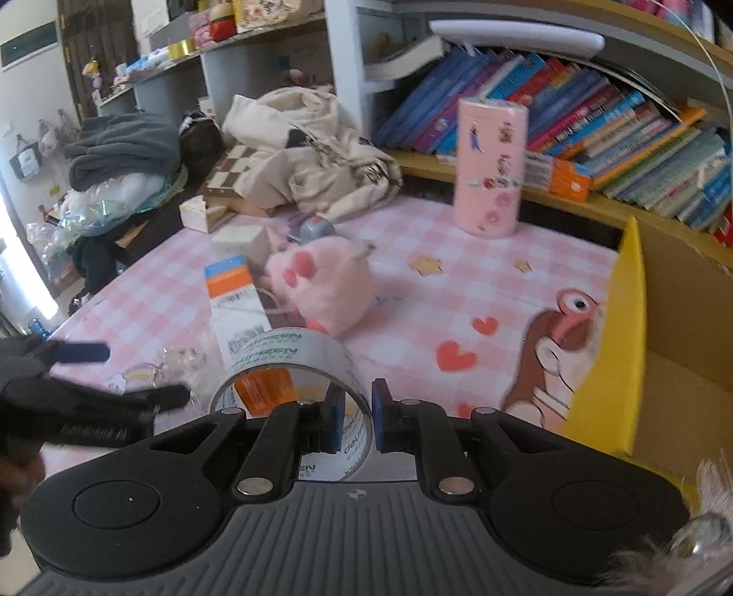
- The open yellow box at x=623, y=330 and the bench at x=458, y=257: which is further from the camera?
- Comparing the open yellow box at x=623, y=330 with the bench at x=458, y=257, the object at greater depth is the bench.
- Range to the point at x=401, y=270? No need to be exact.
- In this image, the depth of the point at x=401, y=270 is roughly 36 cm.
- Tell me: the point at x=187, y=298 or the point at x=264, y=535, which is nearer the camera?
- Measured from the camera, the closer of the point at x=187, y=298 and the point at x=264, y=535 is the point at x=264, y=535.
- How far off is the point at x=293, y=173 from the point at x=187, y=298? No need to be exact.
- The distance of the point at x=187, y=298 from the point at x=293, y=173 is about 22 cm.
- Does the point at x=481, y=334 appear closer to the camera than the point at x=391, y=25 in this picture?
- Yes.
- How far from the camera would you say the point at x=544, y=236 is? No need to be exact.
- Along the camera's viewing axis, the point at x=544, y=236 is 39 cm out.
